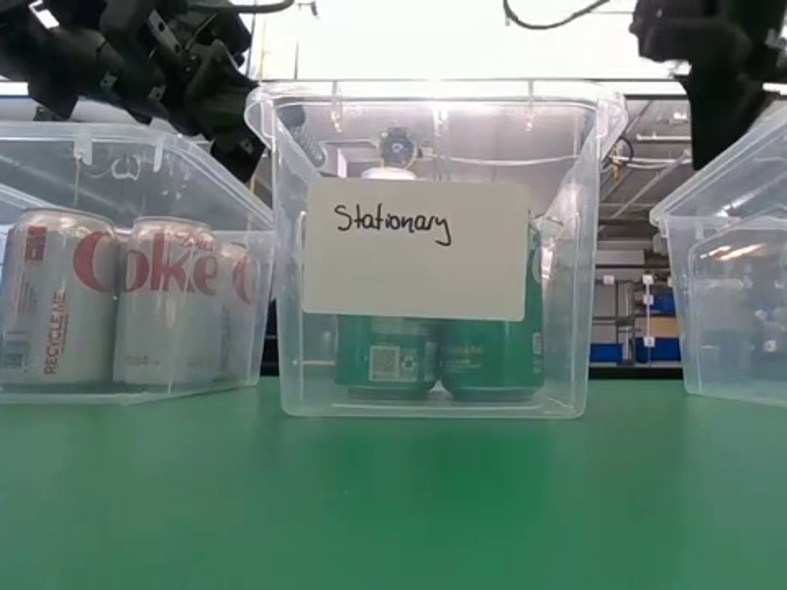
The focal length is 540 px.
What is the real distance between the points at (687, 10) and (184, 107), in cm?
40.5
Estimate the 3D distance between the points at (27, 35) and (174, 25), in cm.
11.2
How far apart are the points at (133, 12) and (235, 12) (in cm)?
12.0
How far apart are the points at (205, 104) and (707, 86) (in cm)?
38.3
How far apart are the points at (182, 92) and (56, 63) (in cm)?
10.7
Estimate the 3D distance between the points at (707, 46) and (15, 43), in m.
0.503
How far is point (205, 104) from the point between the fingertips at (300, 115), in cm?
6.7
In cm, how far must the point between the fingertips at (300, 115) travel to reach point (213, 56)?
7.2
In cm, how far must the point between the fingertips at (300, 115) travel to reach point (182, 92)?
8.7
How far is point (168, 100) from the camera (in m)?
0.404
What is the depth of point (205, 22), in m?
0.420
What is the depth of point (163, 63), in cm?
37.6
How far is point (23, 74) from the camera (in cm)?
44.1
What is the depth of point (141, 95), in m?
0.408
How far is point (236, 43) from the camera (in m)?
0.456
